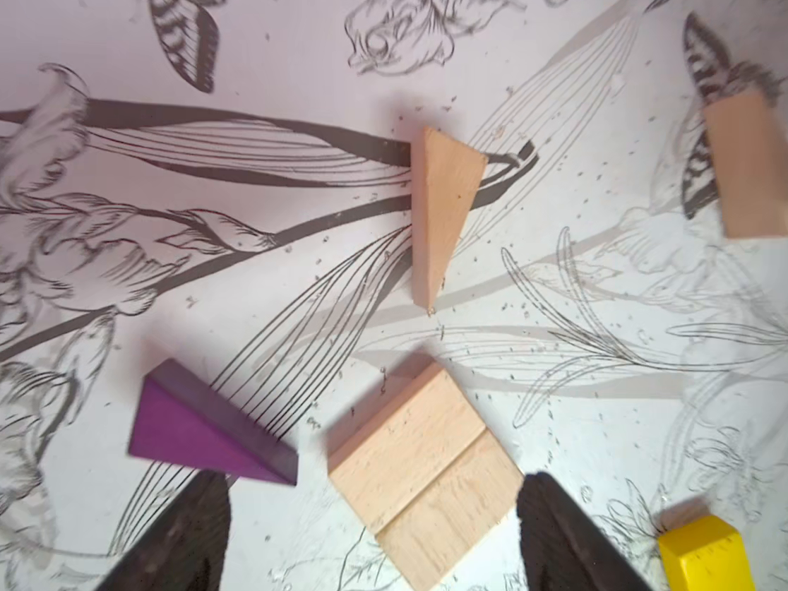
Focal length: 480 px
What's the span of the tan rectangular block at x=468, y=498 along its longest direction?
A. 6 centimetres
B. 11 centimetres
A.
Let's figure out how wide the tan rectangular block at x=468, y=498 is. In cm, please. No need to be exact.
3 centimetres
